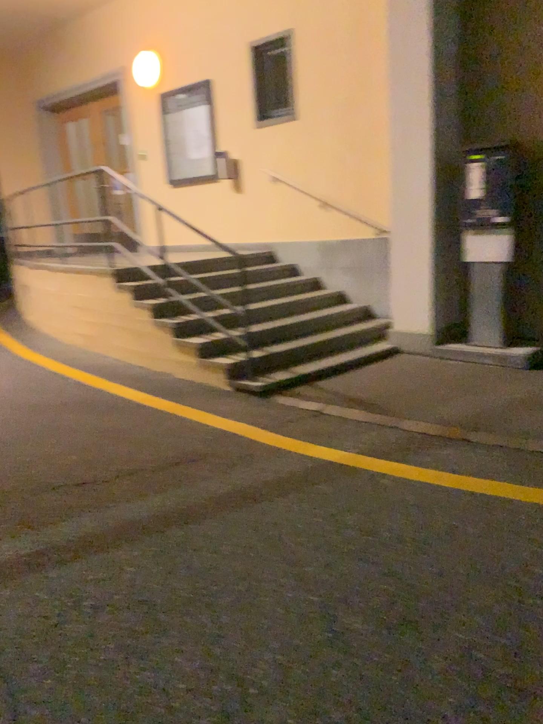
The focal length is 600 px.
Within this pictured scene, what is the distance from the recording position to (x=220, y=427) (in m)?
4.06

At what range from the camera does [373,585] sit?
7.72ft

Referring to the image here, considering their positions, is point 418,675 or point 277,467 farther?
point 277,467

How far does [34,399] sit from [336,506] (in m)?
2.84

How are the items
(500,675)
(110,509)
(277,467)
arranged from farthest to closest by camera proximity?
1. (277,467)
2. (110,509)
3. (500,675)

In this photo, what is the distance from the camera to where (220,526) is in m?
2.83

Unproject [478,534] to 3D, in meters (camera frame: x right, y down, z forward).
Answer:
(0.91, 0.79, 2.65)

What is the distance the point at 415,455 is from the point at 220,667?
1.84 m

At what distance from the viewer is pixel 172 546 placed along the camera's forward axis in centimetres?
269

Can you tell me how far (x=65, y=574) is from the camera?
8.29 feet

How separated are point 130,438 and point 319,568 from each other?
185 centimetres

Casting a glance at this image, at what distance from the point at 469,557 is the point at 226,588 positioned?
1.01 meters

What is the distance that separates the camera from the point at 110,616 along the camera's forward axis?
2256 millimetres

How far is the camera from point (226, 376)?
482cm

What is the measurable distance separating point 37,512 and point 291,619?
1487 mm

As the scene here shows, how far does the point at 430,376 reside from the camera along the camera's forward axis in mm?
4703

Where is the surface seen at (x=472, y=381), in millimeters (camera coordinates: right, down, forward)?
(1513, 208, 4520)

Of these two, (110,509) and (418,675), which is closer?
(418,675)

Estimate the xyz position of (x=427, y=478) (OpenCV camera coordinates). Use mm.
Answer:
(828, 654, 3186)

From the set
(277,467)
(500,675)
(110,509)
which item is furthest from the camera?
(277,467)

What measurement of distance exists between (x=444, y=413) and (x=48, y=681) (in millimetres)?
2854

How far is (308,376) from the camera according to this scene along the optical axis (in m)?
4.85
